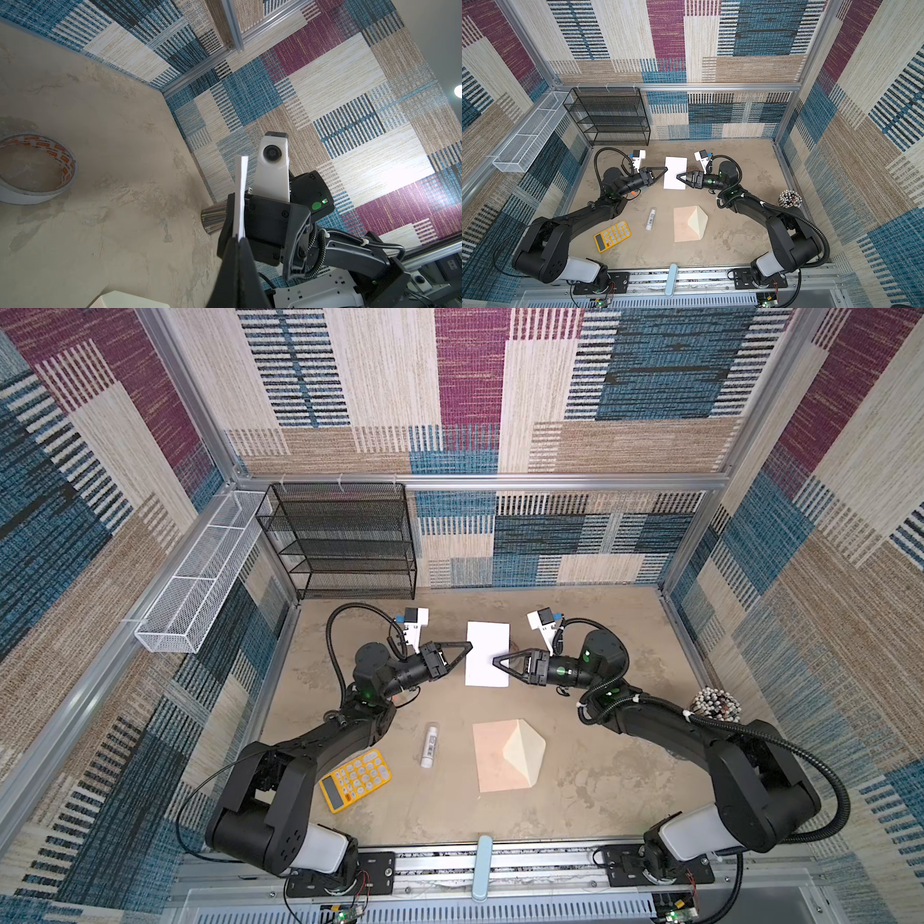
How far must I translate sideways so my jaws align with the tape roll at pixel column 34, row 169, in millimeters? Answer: Close to 285 mm to the left.
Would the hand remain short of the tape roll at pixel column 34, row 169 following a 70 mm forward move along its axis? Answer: yep
